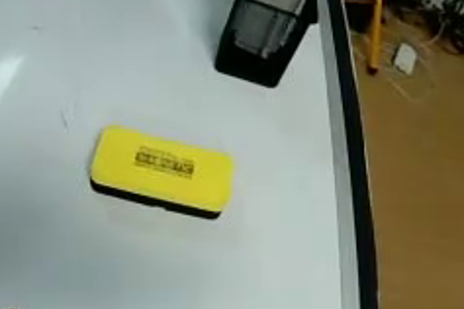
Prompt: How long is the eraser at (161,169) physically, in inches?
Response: Estimated 4.4 in.

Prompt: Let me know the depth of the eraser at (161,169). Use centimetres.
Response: Looks like 30.9 cm.

